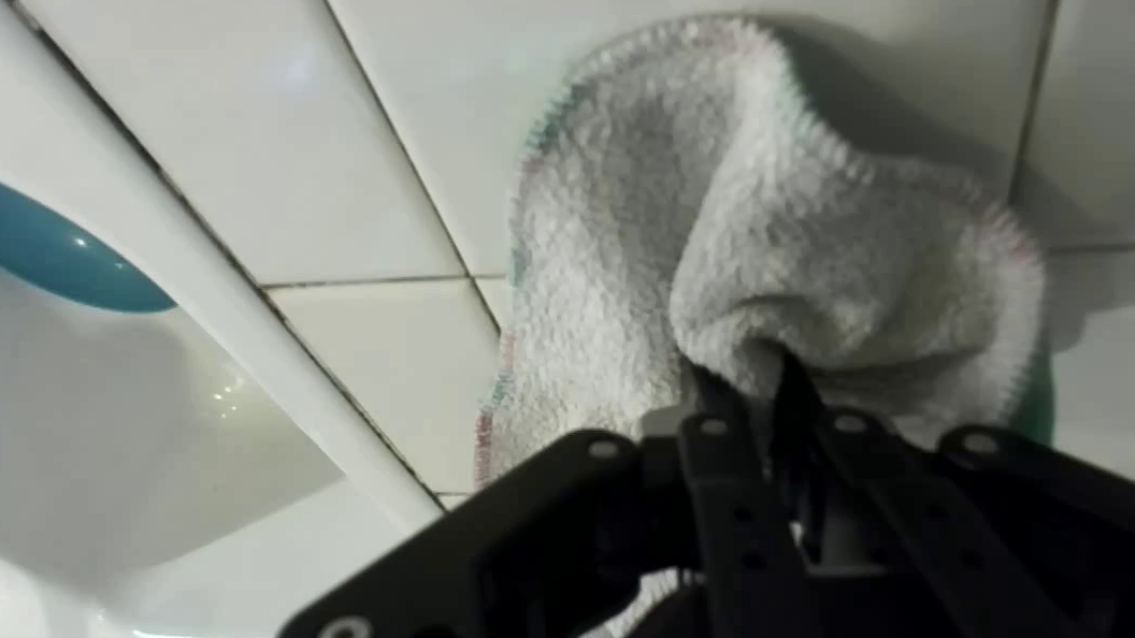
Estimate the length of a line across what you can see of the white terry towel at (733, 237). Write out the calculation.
True size ≈ 9.4 cm
Edge pixels: (509, 259), (1011, 212)
Size in the image = √((1011 - 509)² + (259 - 212)²) = 504 px
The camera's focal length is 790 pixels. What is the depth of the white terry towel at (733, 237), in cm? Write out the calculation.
Depth = focal length · true size / size in the image = 790 · 9.4 / 504 = 14.7 cm
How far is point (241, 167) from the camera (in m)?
0.168
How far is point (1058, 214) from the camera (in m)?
0.143
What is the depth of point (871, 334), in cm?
14.6
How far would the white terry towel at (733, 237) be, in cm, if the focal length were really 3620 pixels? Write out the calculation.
Depth = focal length · true size / size in the image = 3620 · 9.4 / 504 = 67.5 cm
